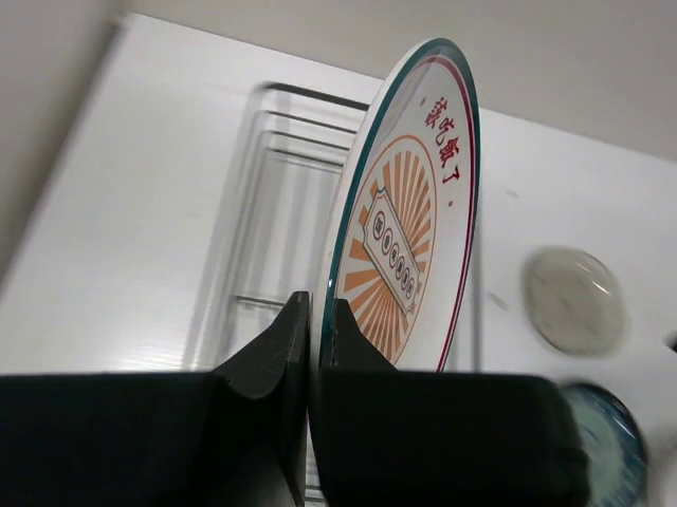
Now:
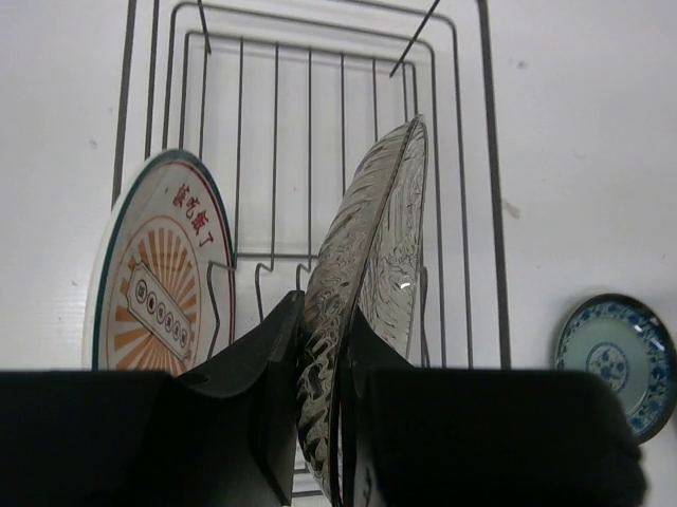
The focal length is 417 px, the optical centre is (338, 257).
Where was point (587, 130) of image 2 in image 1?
[565, 246]
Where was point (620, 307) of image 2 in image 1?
[591, 394]
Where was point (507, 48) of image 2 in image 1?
[501, 180]
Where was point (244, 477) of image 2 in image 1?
on the gripper
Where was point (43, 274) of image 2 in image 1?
[139, 298]
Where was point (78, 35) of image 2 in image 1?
[196, 143]
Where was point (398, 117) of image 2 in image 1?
hidden
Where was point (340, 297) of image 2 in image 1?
moved
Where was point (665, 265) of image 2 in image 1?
[635, 365]
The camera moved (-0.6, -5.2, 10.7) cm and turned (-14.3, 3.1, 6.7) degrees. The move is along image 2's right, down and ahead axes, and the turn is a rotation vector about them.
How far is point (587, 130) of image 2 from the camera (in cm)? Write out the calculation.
Match in image 1: (565, 246)
Lens distortion: small
Without the rotation = (565, 246) rotated by (14.3, -3.1, -6.7) degrees = (537, 115)
Shift in x = 537 - 587 = -50 px
Pixels from centre = 537 - 338 = 199 px
Depth = (focal length * move right - pixels from centre * move ahead) / shift = (417 * (-0.6) - 199 * 10.7) / (-50) = (-250.2 - 2129.3) / (-50) = -2379.5 / (-50) = 47.6 cm
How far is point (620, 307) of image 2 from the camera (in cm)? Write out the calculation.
Match in image 1: (591, 394)
Lens distortion: small
Without the rotation = (591, 394) rotated by (14.3, -3.1, -6.7) degrees = (559, 257)
Shift in x = 559 - 620 = -61 px
Pixels from centre = 559 - 338 = 221 px
Depth = (focal length * move right - pixels from centre * move ahead) / shift = (417 * (-0.6) - 221 * 10.7) / (-61) = (-250.2 - 2364.7) / (-61) = -2614.9 / (-61) = 42.9 cm
